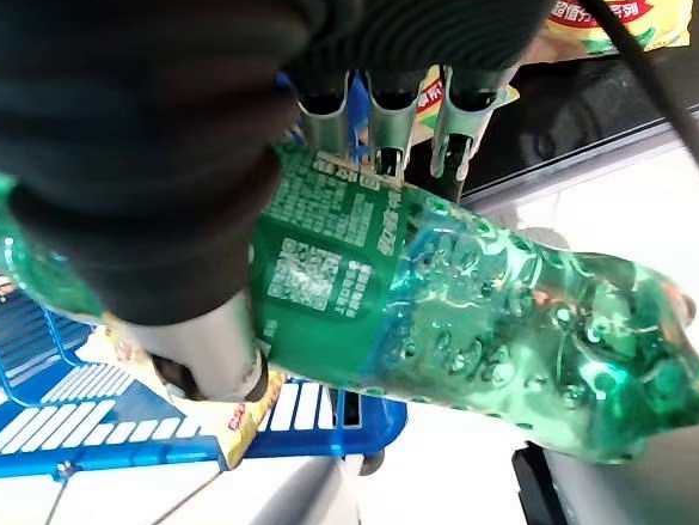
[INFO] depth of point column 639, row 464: 16 centimetres.
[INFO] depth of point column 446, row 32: 7 centimetres.
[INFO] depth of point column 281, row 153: 11 centimetres.
